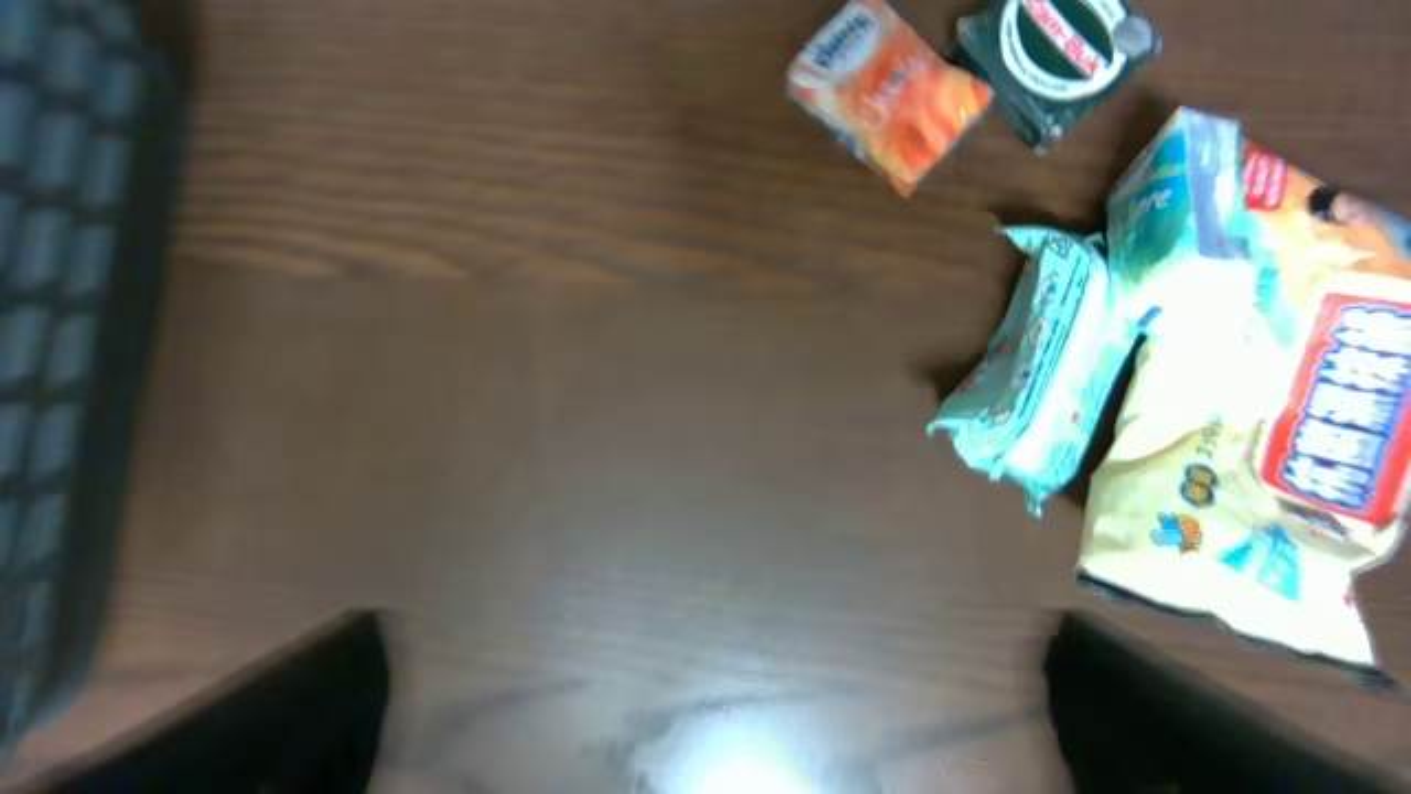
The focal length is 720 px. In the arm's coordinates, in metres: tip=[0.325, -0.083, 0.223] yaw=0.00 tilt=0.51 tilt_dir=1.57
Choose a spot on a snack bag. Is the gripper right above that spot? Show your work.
Snack bag: at (898, 102)
Where the gripper would land: (708, 498)
Gap right in the picture ≈ 0.078 m
Gap up in the picture ≈ 0.169 m
Picture right, in the arm's axes = (cos(yaw), sin(yaw)) = (cos(0.00), sin(0.00)) = (1.000, 0.000)
Picture up, in the arm's axes = (-sin(yaw), cos(yaw)) = (0.000, 1.000)
Move = gap right × picture right + gap up × picture up = 0.078 × (1.000, 0.000) + 0.169 × (0.000, 1.000) = (0.078, 0.169) m
Target = tip + move = (0.325, -0.083) + (0.078, 0.169) = (0.403, 0.086) m
Length of the move = √(0.078² + 0.169²) = 0.186 m
Lined up (within 0.02 m)? 0.186 ≥ 0.02, so no
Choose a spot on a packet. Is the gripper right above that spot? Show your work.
Packet: at (1054, 51)
Where the gripper would land: (708, 498)
Gap right in the picture ≈ 0.146 m
Gap up in the picture ≈ 0.194 m
Picture right, in the arm's axes = (cos(yaw), sin(yaw)) = (cos(0.00), sin(0.00)) = (1.000, 0.000)
Picture up, in the arm's axes = (-sin(yaw), cos(yaw)) = (0.000, 1.000)
Move = gap right × picture right + gap up × picture up = 0.146 × (1.000, 0.000) + 0.194 × (0.000, 1.000) = (0.146, 0.194) m
Target = tip + move = (0.325, -0.083) + (0.146, 0.194) = (0.471, 0.111) m
Length of the move = √(0.146² + 0.194²) = 0.243 m
Lined up (within 0.02 m)? 0.243 ≥ 0.02, so no
